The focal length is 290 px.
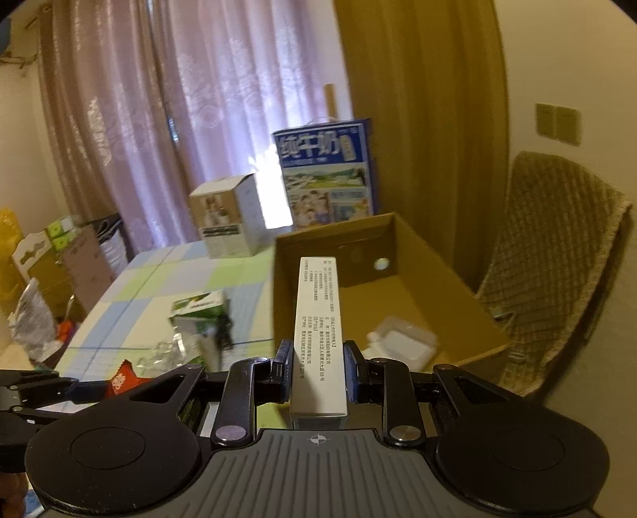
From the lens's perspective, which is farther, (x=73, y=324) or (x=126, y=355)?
(x=73, y=324)

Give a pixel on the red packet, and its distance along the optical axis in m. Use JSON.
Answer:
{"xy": [122, 383], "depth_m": 0.192}

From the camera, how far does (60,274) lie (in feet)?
3.156

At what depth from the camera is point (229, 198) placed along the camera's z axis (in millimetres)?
639

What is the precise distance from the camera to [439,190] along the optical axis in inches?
31.65

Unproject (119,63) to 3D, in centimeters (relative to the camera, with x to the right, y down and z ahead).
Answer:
(-109.4, -118.1, 105.8)

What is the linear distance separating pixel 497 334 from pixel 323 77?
1.308 metres

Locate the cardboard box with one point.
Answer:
[287,287]

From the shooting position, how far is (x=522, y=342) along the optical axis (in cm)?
69.2

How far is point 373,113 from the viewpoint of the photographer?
2.246 ft

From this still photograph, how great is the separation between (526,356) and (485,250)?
0.406 m

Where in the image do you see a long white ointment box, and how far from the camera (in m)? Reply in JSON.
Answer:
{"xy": [319, 331], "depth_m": 0.134}

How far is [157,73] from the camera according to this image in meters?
1.153

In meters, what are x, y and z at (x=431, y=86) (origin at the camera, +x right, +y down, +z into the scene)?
(0.307, -0.509, 0.641)

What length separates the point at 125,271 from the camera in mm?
780

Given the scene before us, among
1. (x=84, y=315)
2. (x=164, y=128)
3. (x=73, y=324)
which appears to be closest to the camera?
(x=73, y=324)

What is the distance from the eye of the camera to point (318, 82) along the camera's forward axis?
130.6cm

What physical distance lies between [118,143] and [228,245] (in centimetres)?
131.8

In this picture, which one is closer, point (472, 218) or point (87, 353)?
point (87, 353)

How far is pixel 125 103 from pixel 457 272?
72.48 inches
